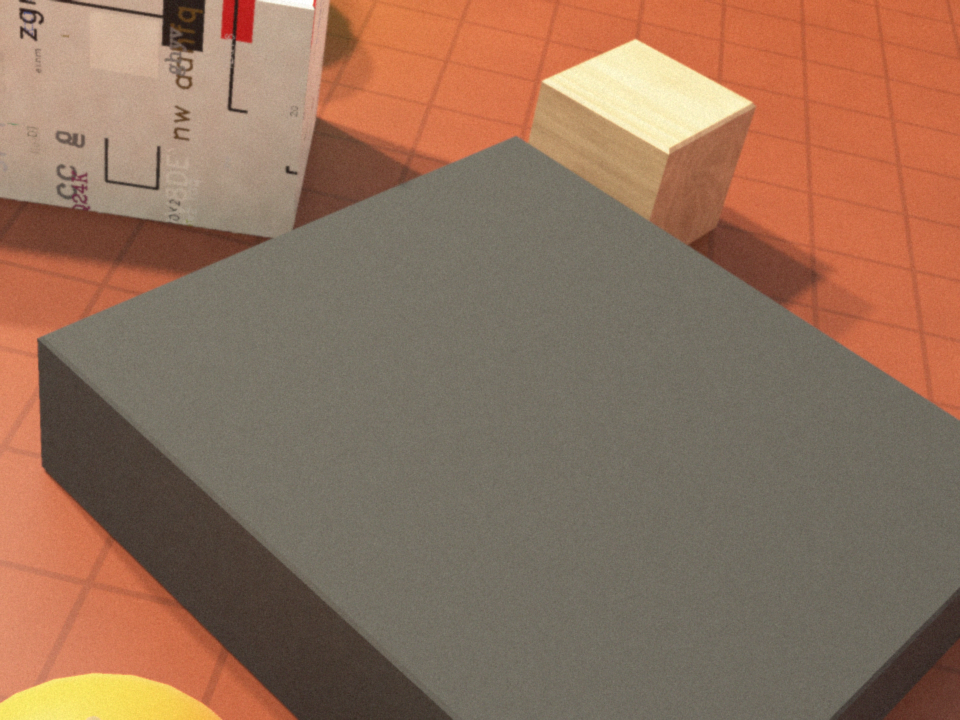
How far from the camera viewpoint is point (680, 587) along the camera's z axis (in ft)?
0.93

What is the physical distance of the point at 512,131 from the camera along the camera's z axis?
1.592 feet

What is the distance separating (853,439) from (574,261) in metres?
0.08

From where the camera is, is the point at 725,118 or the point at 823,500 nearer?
the point at 823,500

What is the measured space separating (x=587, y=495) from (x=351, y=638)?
0.06 meters

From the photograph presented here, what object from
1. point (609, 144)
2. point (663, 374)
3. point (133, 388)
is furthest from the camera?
point (609, 144)

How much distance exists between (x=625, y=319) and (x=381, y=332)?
61mm

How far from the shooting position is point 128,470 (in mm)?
304

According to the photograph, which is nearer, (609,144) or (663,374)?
(663,374)

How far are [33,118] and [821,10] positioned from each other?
13.59 inches

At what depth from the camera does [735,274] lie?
17.44 inches

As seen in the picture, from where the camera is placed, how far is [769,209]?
47.5 cm

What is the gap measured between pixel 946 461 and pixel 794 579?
60 millimetres

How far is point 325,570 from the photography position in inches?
10.74

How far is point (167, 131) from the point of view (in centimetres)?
39.4

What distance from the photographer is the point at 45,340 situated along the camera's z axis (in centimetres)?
30.8

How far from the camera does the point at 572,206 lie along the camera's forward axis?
382 millimetres

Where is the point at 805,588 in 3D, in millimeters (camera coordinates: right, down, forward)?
(65, 46, 290)

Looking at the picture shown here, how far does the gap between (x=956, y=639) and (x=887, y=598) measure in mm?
58

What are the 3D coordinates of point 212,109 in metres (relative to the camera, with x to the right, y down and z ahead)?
(-0.072, -0.067, 0.389)

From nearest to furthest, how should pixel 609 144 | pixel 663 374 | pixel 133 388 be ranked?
pixel 133 388
pixel 663 374
pixel 609 144

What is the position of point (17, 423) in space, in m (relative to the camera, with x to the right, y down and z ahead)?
(-0.110, 0.015, 0.344)
